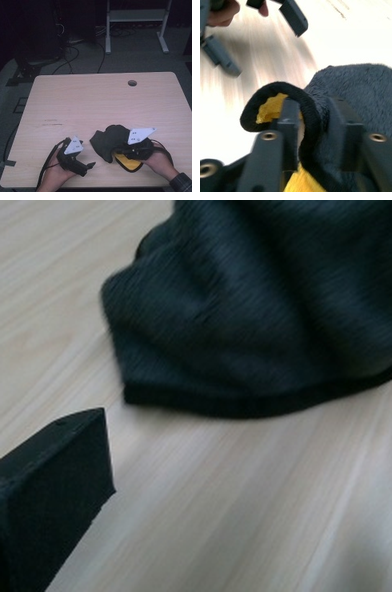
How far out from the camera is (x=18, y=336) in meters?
0.199

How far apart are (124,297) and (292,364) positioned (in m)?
0.077

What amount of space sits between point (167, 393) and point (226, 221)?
74mm

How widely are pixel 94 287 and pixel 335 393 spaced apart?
0.148 meters

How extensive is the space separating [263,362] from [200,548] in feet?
0.255

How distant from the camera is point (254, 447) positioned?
14.6cm

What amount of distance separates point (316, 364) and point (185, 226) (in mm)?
78

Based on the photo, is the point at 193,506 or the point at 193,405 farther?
the point at 193,405

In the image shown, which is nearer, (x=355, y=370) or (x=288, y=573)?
(x=288, y=573)

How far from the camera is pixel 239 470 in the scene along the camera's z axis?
142mm

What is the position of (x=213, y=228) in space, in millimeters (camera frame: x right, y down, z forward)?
(7, -62, 131)

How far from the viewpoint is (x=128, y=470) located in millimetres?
149

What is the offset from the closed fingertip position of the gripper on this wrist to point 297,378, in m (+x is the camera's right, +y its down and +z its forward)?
(0.019, -0.015, 0.045)

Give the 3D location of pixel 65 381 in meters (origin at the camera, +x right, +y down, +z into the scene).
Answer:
(-0.060, -0.007, 0.178)

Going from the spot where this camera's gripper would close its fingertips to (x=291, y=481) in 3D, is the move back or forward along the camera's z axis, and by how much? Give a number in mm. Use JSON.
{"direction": "forward", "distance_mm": 25}

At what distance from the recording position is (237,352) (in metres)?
0.148

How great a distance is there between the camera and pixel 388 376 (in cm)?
15.4

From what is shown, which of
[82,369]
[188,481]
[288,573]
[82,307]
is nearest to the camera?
[288,573]

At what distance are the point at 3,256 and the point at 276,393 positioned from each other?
0.194 m

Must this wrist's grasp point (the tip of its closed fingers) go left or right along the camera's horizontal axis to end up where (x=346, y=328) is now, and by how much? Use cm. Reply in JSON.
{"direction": "right", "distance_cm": 3.3}

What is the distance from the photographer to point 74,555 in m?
0.135

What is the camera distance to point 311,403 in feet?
0.502

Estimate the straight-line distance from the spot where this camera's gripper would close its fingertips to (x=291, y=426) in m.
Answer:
0.041

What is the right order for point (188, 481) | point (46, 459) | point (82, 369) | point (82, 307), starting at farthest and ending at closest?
point (82, 307), point (82, 369), point (188, 481), point (46, 459)

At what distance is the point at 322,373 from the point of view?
0.155 metres

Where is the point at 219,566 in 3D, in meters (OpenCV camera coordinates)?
(0.009, 0.060, 0.124)

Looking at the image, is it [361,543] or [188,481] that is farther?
[188,481]
